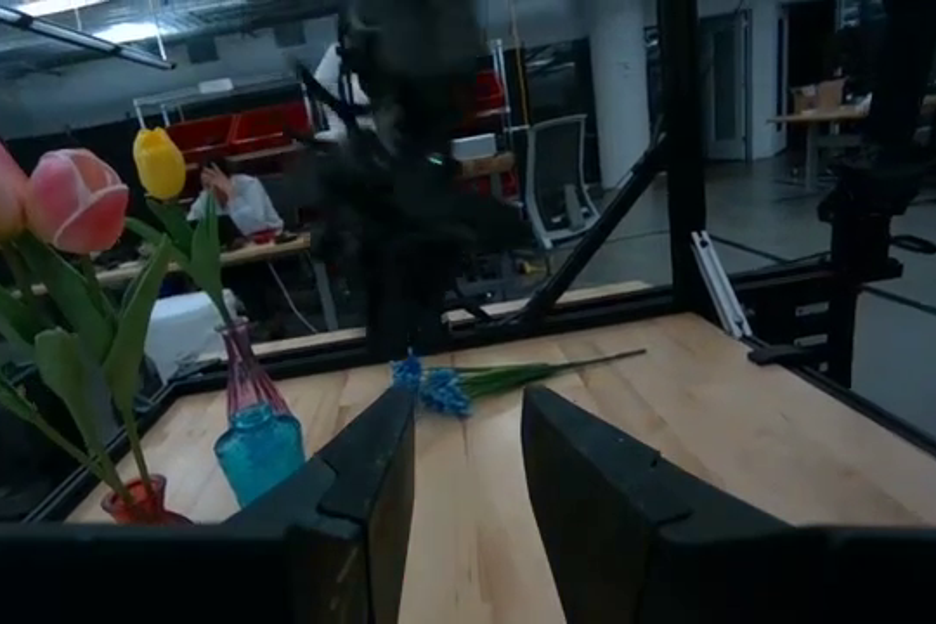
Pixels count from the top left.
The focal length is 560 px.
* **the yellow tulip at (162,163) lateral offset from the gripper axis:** left by 221 mm
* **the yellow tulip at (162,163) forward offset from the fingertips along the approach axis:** 363 mm
